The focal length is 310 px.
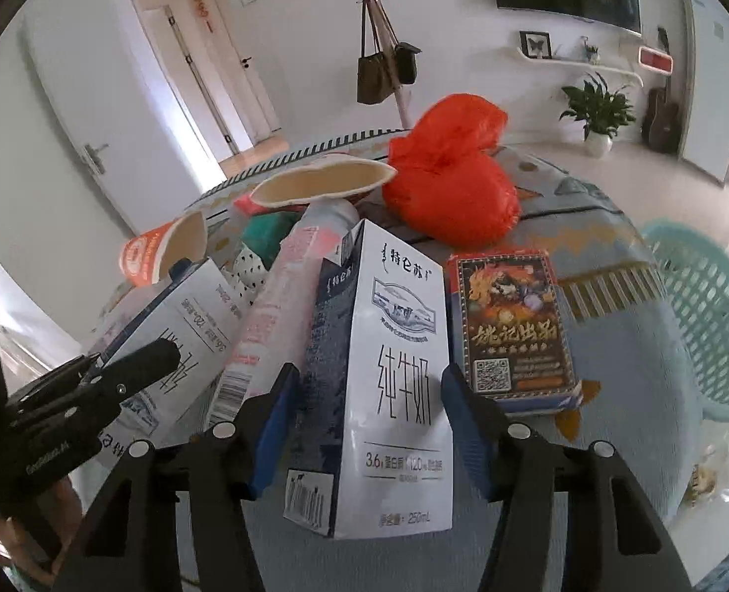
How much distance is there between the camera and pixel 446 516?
9.0cm

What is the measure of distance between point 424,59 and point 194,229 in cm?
161.7

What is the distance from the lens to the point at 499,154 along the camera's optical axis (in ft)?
0.809

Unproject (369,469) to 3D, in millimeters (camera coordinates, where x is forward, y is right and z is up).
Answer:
(86, 1, -55)

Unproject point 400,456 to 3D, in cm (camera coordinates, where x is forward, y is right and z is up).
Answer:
(9.4, 1.2, -5.5)

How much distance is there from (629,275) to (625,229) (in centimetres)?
5.2

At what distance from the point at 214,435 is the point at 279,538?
0.096 m

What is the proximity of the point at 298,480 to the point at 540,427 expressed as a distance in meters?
0.109

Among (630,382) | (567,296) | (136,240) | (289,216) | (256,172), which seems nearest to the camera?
(630,382)

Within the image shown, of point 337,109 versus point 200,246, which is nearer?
point 200,246

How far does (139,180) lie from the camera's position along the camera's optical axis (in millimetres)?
1270

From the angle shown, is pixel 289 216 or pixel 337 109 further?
pixel 337 109

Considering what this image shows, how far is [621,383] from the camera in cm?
11.1

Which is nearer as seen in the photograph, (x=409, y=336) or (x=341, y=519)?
(x=341, y=519)

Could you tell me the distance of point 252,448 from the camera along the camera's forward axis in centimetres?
7.0

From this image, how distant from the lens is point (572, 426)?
0.363ft

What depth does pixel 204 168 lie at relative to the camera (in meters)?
1.953

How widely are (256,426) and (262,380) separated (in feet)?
0.145

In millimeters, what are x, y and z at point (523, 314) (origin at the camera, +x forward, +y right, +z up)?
(134, 77, -9)

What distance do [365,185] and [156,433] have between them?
187mm

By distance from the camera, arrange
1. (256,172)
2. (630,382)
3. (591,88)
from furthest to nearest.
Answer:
(591,88) > (256,172) > (630,382)

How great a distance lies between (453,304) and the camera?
0.151 m

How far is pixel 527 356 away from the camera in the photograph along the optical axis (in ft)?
0.403
